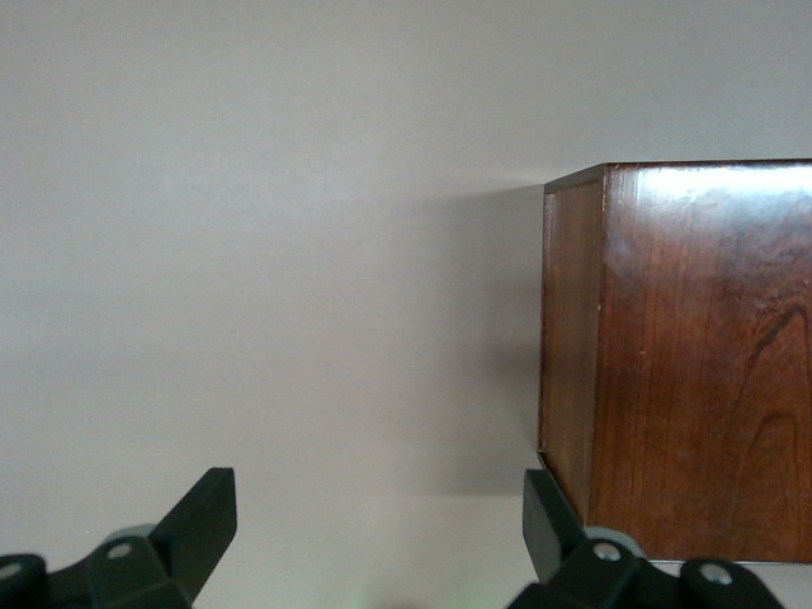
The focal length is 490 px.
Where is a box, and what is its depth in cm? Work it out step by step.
Pixel: (698, 357)
Edges: (674, 164), (674, 558)
Apparent size = 558 - 164 = 394 px
Physical size ~ 33.8 cm
Depth = focal length * physical size / apparent size = 490 * 33.8 / 394 = 42.0 cm
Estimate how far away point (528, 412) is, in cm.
63.5
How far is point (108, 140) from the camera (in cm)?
60.3
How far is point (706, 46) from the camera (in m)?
0.555
